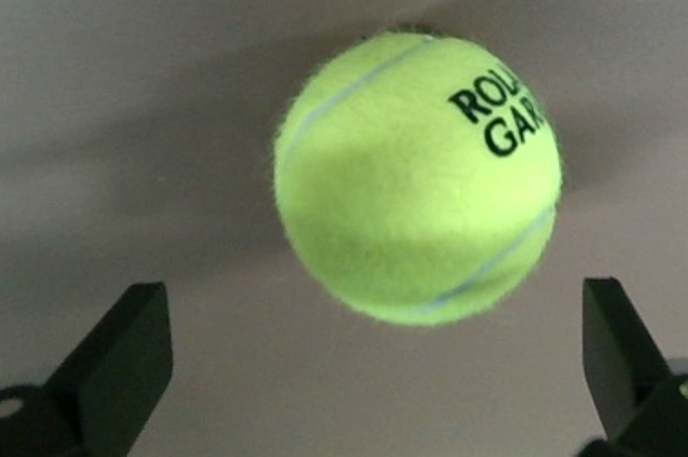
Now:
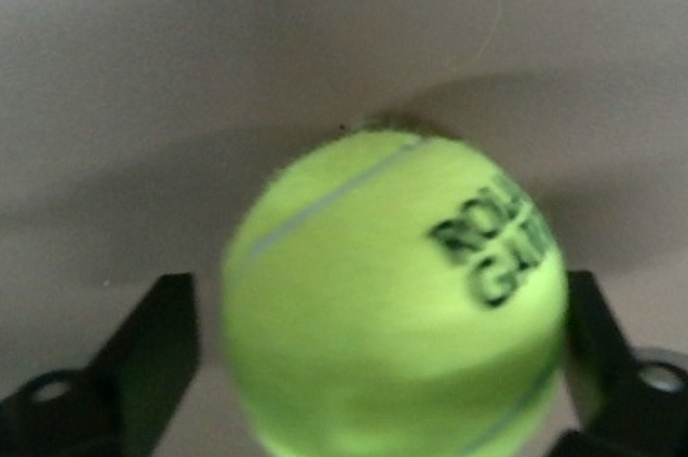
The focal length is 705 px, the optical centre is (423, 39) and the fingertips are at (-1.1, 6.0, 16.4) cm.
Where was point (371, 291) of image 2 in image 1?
[405, 141]
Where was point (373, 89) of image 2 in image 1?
[387, 10]
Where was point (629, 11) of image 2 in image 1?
out of view
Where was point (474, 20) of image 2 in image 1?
out of view
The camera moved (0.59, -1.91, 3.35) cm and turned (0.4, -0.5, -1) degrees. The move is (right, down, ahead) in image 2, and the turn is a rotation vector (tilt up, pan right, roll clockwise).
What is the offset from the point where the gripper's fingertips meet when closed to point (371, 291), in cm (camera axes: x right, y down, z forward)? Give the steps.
Same point in image 1: (405, 141)
Lens distortion: small
Without the rotation = (405, 141) rotated by (-0.4, 0.5, 1) degrees = (409, 146)
Shift in y = 146 − 291 = -145 px
Pixels from centre = 146 − 39 = 107 px
Depth = (focal length × move down − pixels from centre × move ahead) / shift = (705 × (-1.91) − 107 × 3.35) / (-145) = (-1346.55 − 358.45) / (-145) = -1705 / (-145) = 11.8 cm
Right of the camera = (x − centre x) × depth / focal length = (371 − 423) × 11.8 / 705 = -0.9 cm
Down from the camera = (y − centre y) × depth / focal length = (291 − 39) × 11.8 / 705 = 4.2 cm
From the fingertips = (right, down, depth) − fingertips = (-0.9, 4.2, 11.8) − (-1.1, 6.0, 16.4) = (0.2, -1.8, -4.6) cm
Between the fingers? no
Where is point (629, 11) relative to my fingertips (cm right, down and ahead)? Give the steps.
Same point in image 1: out of view, so can't triangulate
Depth ≈ 15.3 cm
Right of the camera = (x − centre x) × depth / focal length = (629 − 423) × 15.3 / 705 = 4.5 cm
Down from the camera = (y − centre y) × depth / focal length = (11 − 39) × 15.3 / 705 = -0.6 cm
From the fingertips = (right, down, depth) − fingertips = (4.5, -0.6, 15.3) − (-1.1, 6.0, 16.4) = (5.6, -6.6, -1.1) cm
Between the fingers? no
